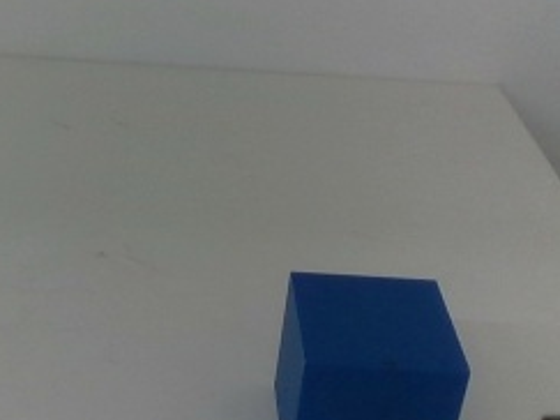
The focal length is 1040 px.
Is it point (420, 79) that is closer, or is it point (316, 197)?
point (316, 197)

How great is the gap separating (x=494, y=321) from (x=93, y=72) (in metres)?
0.296

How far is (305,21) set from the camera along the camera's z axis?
0.648 meters

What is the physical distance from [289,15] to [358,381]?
1.203ft

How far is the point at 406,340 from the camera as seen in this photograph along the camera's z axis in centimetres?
33.6

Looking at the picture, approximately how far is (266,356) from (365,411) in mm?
83

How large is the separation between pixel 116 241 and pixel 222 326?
0.074 meters

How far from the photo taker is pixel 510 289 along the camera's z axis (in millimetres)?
473

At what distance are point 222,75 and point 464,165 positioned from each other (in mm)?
163

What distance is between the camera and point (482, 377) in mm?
414

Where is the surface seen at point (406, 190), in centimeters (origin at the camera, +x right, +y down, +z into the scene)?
(6.4, -1.0, 54.5)

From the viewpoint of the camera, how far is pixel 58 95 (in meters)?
0.591

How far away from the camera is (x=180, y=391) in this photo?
0.381 metres

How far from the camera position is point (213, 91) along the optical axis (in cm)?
62.2

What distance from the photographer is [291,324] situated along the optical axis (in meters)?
0.351

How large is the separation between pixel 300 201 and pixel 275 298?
0.288 feet

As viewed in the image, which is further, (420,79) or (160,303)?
(420,79)

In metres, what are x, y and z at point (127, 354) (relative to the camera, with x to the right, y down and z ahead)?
(-0.058, 0.055, 0.395)

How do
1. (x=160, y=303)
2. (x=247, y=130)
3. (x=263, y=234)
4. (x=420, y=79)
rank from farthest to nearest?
1. (x=420, y=79)
2. (x=247, y=130)
3. (x=263, y=234)
4. (x=160, y=303)

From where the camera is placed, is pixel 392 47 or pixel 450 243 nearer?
pixel 450 243

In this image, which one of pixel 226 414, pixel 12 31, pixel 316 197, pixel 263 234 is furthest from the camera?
pixel 12 31

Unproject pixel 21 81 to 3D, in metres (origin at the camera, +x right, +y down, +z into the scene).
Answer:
(-0.151, -0.075, 0.600)

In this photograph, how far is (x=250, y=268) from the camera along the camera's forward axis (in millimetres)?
459
